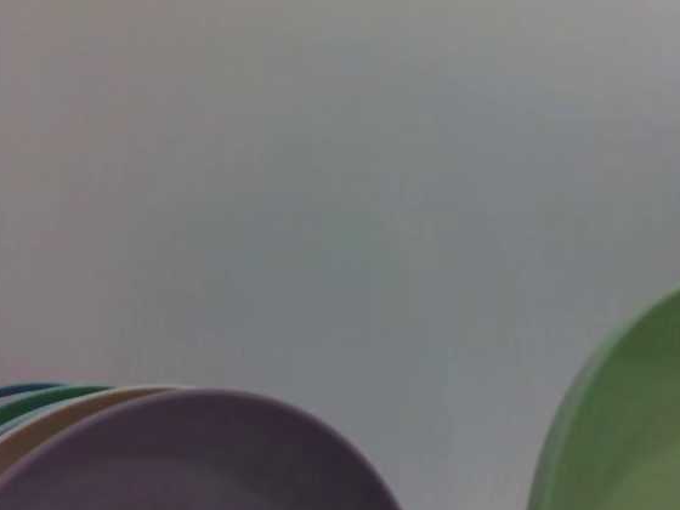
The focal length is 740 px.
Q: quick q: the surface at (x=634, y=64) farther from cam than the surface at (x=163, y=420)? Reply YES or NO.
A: YES.
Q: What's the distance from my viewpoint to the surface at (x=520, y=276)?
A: Roughly 48.9 cm from the viewpoint.
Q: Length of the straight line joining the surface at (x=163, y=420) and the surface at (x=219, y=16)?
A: Around 27.3 cm, point to point.
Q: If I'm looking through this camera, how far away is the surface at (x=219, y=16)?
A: About 44.1 cm from the camera.
